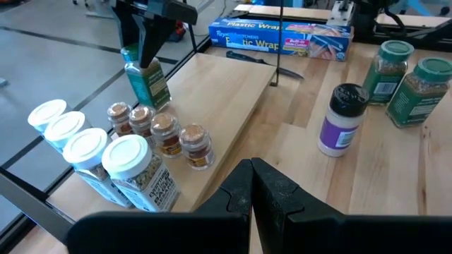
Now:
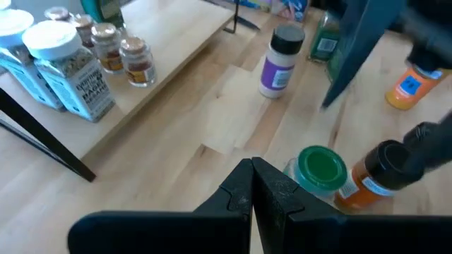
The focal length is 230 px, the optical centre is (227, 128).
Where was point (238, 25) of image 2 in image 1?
[280, 76]
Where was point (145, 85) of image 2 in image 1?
[205, 167]
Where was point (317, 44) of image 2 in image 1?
[373, 88]
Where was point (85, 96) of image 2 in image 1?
[156, 199]
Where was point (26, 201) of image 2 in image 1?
out of view
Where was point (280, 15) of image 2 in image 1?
[320, 57]
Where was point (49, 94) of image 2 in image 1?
[120, 196]
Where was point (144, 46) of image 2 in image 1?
[203, 134]
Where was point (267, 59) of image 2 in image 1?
[327, 120]
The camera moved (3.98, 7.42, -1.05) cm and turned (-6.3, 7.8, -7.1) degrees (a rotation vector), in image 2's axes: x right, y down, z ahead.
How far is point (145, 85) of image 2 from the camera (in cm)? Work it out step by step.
Match in image 1: (205, 167)
Lens distortion: small
Corrected for the turn = (205, 167) rotated by (6.3, -7.8, 7.1) degrees = (170, 137)
Disparity in y = 137 - 85 = 52 px
Pixels from centre = 137 - 128 = 9 px
Depth = (focal length × move down - pixels from centre × move ahead) / disparity = (230 × 7.42 - 9 × (-1.05)) / 52 = (1706.6 - (-9.45)) / 52 = 1716.05 / 52 = 33.0 cm
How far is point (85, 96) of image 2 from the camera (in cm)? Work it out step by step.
Match in image 1: (156, 199)
Lens distortion: small
Corrected for the turn = (156, 199) rotated by (6.3, -7.8, 7.1) degrees = (115, 164)
Disparity in y = 164 - 96 = 68 px
Pixels from centre = 164 - 128 = 36 px
Depth = (focal length × move down - pixels from centre × move ahead) / disparity = (230 × 7.42 - 36 × (-1.05)) / 68 = (1706.6 - (-37.8)) / 68 = 1744.4 / 68 = 25.7 cm
